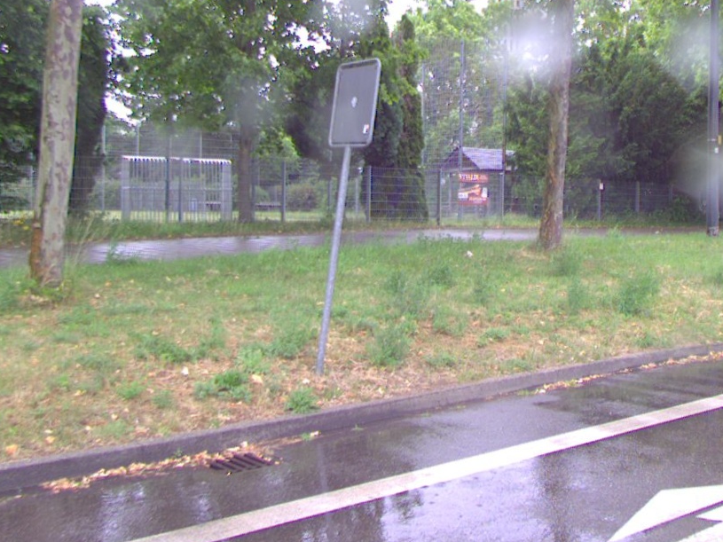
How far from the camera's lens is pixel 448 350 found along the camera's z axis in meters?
8.14

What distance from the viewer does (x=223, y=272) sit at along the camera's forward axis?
11.0 metres

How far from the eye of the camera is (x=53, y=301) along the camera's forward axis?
27.5 feet

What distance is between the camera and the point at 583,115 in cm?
2846

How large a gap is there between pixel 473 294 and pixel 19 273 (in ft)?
16.0

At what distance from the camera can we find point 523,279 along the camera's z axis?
1154cm

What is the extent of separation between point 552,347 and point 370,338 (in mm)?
1846

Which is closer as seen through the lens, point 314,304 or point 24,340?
point 24,340

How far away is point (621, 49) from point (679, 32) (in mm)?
3991

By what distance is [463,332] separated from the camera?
8732 millimetres

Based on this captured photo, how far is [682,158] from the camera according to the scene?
30342mm

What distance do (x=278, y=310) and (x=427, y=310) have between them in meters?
1.62

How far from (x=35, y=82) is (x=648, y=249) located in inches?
439

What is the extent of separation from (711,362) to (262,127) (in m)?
14.7

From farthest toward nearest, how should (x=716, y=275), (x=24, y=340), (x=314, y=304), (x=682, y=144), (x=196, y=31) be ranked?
(x=682, y=144) > (x=196, y=31) > (x=716, y=275) > (x=314, y=304) > (x=24, y=340)

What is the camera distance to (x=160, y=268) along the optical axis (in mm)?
11043

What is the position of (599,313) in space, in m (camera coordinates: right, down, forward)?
(2.77, 0.48, 10.10)

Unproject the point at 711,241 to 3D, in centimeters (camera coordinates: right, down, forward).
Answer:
(750, -59, 1843)

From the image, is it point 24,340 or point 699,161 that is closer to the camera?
point 24,340

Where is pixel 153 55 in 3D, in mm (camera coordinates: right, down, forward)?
(-4552, -4575, 19498)

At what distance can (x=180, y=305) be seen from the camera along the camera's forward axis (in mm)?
8629

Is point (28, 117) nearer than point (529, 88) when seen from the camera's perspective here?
Yes

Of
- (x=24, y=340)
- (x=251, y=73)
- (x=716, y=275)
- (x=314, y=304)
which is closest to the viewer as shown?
(x=24, y=340)
